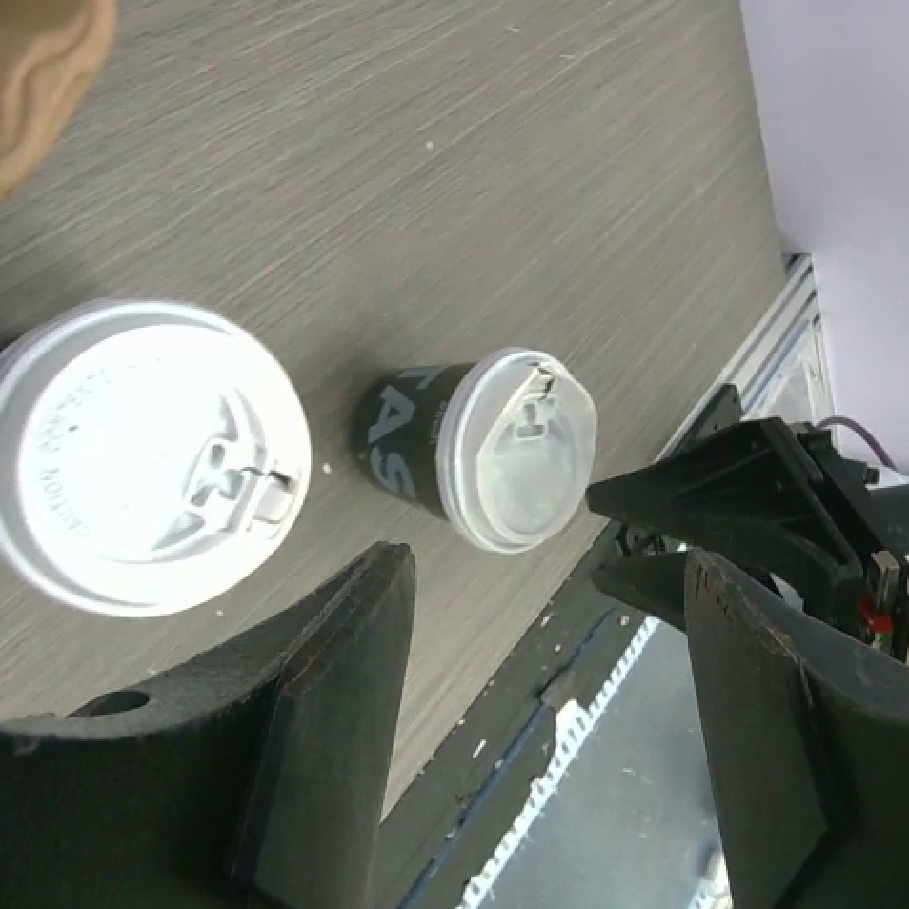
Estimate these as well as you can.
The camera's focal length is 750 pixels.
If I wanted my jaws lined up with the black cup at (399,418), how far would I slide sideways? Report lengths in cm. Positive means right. -6.8
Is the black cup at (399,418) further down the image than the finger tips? no
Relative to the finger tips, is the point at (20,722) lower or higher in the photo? lower
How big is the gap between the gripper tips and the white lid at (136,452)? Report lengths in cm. 12.4
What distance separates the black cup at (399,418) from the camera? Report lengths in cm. 33.0
